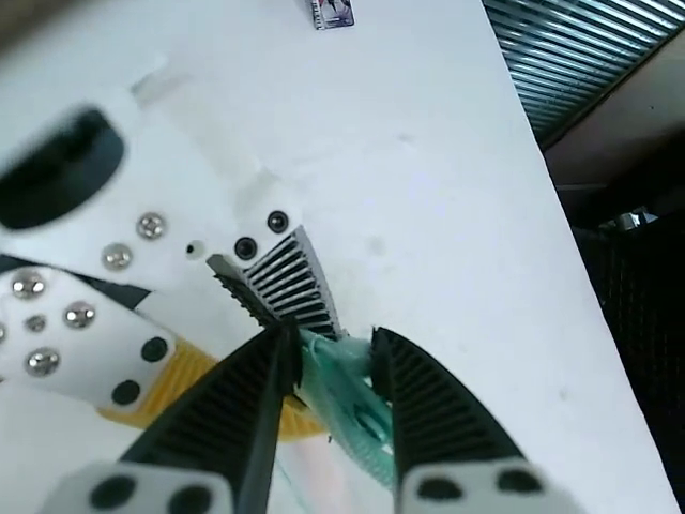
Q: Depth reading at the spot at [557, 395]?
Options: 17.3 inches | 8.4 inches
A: 17.3 inches
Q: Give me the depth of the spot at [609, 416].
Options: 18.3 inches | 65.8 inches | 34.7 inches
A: 18.3 inches
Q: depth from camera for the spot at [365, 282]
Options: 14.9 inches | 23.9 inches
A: 14.9 inches
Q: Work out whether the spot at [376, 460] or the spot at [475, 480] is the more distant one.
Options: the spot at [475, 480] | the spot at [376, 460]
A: the spot at [376, 460]
